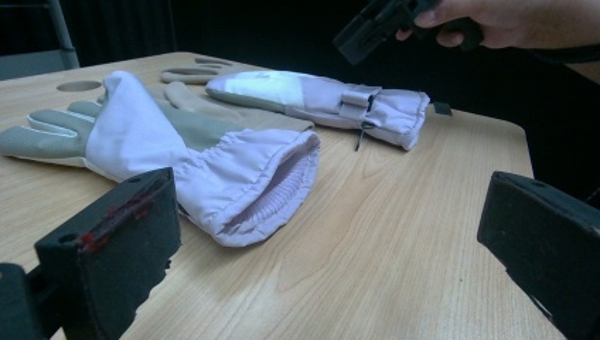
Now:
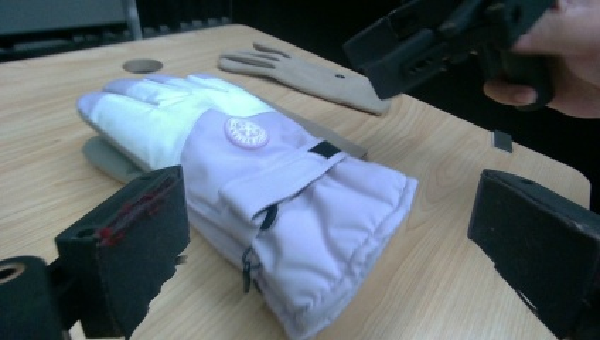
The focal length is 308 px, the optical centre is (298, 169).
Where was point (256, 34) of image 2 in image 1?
[199, 57]
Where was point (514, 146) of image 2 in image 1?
[453, 112]
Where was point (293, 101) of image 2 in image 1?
hidden
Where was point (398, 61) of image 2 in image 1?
moved
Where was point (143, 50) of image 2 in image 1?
[80, 75]
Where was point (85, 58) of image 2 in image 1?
[13, 84]
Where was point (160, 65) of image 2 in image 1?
[98, 84]
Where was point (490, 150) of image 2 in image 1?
[432, 116]
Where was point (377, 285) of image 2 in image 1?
[339, 223]
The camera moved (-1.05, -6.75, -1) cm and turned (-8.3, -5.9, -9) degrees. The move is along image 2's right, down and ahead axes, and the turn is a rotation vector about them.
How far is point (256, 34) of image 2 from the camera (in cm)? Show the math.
Same point in image 1: (199, 57)
Lens distortion: small
Without the rotation = (199, 57) rotated by (8.3, 5.9, 9) degrees = (250, -6)
Shift in y = -6 - 34 = -40 px
Pixels from centre = -6 - 169 = -175 px
Depth = (focal length * move down - pixels from centre * move ahead) / shift = (308 * (-6.75) - (-175) * (-1)) / (-40) = (-2079 - 175) / (-40) = -2254 / (-40) = 56.4 cm
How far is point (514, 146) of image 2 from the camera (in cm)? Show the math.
Same point in image 1: (453, 112)
Lens distortion: small
Without the rotation = (453, 112) rotated by (8.3, 5.9, 9) degrees = (513, 90)
Shift in y = 90 - 146 = -56 px
Pixels from centre = 90 - 169 = -79 px
Depth = (focal length * move down - pixels from centre * move ahead) / shift = (308 * (-6.75) - (-79) * (-1)) / (-56) = (-2079 - 79) / (-56) = -2158 / (-56) = 38.5 cm
